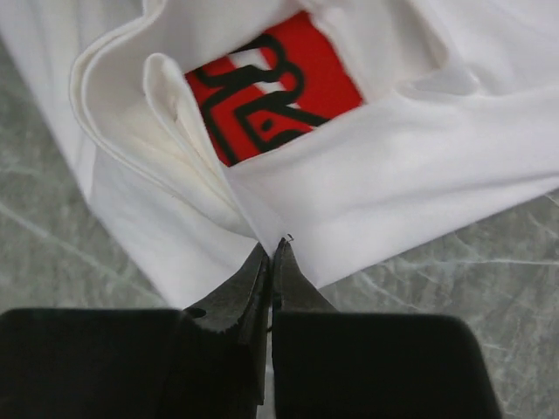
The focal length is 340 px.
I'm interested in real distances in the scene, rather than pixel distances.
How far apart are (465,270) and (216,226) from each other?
0.562 ft

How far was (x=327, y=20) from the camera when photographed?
8.07 inches

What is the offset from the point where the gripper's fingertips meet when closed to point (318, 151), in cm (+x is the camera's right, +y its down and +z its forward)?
(2.6, -5.5, 7.2)

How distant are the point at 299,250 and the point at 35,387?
0.21 meters

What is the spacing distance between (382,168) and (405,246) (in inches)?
2.18

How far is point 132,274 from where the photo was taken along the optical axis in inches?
9.80

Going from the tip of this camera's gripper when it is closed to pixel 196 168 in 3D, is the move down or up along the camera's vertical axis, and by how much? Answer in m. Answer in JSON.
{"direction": "up", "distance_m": 0.037}

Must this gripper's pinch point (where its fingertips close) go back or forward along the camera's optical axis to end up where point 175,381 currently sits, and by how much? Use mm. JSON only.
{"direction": "back", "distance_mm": 116}

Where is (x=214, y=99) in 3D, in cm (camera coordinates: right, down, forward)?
(-4.6, -6.9, 21.8)

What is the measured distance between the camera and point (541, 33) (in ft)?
0.65

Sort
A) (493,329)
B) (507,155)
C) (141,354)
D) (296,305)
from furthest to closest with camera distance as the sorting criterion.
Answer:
(493,329) → (507,155) → (296,305) → (141,354)

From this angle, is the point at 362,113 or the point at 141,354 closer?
the point at 141,354

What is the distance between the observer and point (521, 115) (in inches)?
8.20

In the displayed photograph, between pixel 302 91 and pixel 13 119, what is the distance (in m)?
0.20

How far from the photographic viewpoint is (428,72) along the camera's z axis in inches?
8.15

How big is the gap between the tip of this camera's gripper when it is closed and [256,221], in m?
0.01

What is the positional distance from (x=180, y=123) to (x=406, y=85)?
13.9 cm

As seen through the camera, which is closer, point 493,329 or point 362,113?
point 362,113

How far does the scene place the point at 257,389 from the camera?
70 mm

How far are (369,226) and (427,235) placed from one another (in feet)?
0.13

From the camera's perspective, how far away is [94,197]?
0.774 feet

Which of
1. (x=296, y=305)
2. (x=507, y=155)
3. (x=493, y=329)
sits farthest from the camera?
(x=493, y=329)

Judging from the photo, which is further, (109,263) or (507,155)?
(109,263)

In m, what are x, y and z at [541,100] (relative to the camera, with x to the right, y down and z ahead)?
(0.154, -0.065, 0.205)

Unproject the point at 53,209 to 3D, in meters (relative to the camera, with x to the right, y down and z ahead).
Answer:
(-0.166, 0.002, 0.243)

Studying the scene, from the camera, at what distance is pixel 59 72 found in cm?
22.2

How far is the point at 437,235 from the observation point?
228 mm
